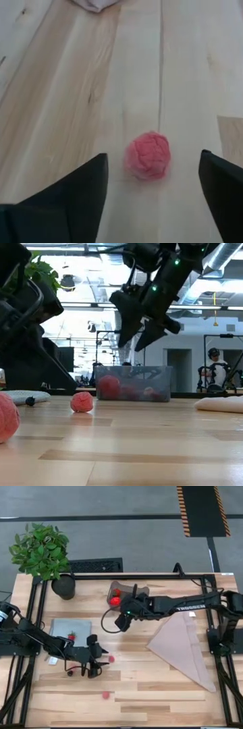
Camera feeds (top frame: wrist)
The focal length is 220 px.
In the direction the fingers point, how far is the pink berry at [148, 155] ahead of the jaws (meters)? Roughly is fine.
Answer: 0.02 m in the pointing direction.
